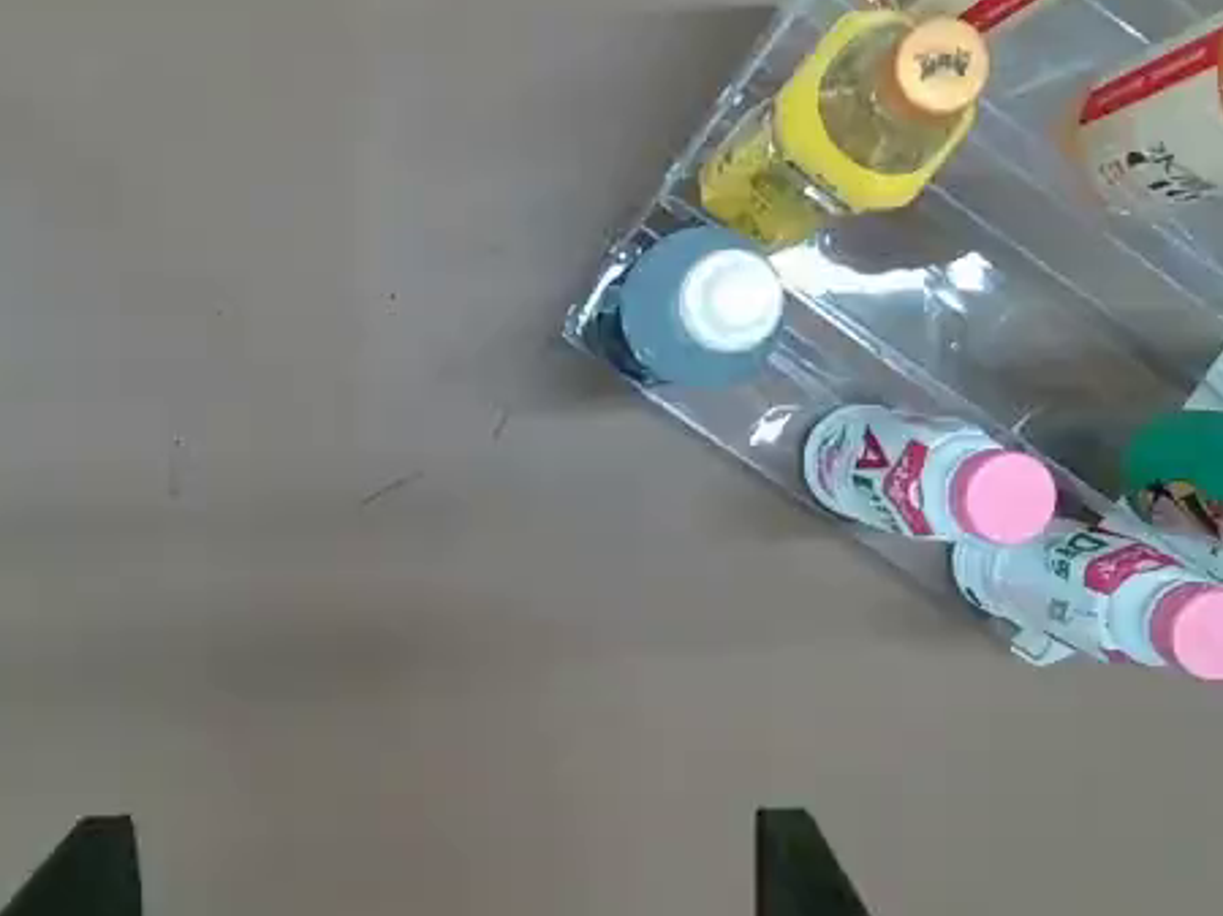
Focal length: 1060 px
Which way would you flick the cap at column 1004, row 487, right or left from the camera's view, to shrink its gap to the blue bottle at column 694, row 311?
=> Left.
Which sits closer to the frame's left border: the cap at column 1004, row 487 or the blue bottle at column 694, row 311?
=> The blue bottle.
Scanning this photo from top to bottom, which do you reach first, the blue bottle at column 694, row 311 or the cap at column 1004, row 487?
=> The blue bottle.
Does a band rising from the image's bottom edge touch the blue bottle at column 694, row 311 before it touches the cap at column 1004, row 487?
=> No.
